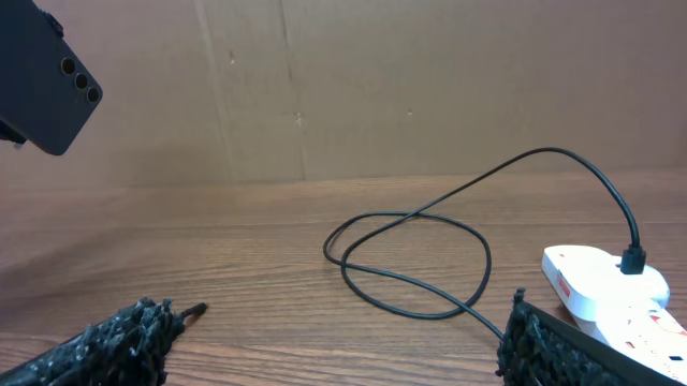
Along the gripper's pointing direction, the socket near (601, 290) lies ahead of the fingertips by 14.6 cm.
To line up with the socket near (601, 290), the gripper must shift right.
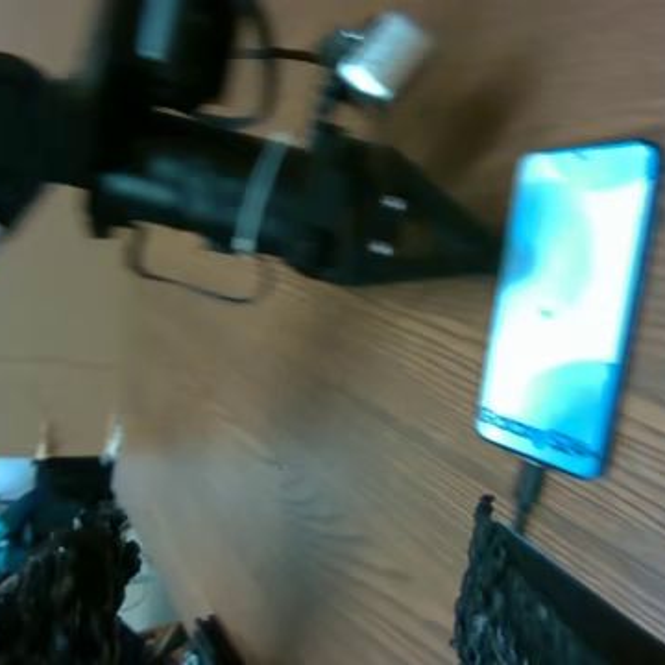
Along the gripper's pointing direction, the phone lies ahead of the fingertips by 19.8 cm.
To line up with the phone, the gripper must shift right.
